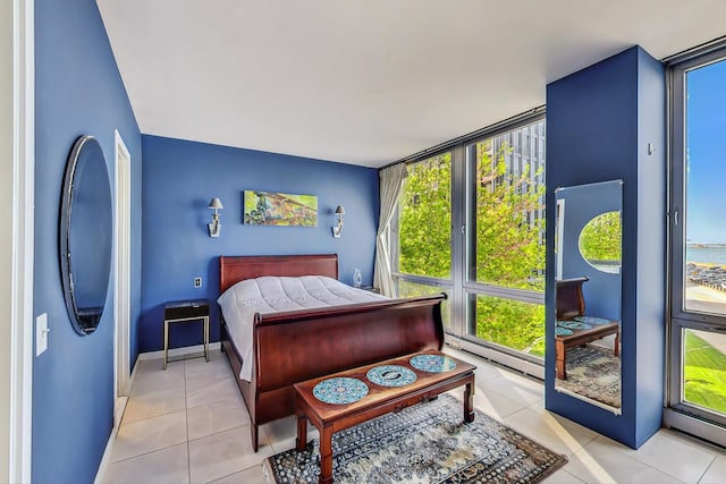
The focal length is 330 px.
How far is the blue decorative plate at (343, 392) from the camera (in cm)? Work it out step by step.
Endpoints: (312, 392), (368, 389)
True size ~ 34.8 cm
Size in pixels = sqrt((368 - 312)**2 + (392 - 389)**2) = 56 px
Distance = focal length * true size / size in pixels = 330 * 34.8 / 56 = 205.1 cm
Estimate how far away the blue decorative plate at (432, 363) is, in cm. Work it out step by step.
Endpoints: (409, 363), (455, 363)
True size ~ 34.0 cm
Size in pixels = 455 - 409 = 46 px
Distance = focal length * true size / size in pixels = 330 * 34.0 / 46 = 243.9 cm
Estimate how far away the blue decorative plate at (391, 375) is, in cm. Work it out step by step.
Endpoints: (366, 375), (416, 375)
True size ~ 34.0 cm
Size in pixels = 416 - 366 = 50 px
Distance = focal length * true size / size in pixels = 330 * 34.0 / 50 = 224.4 cm
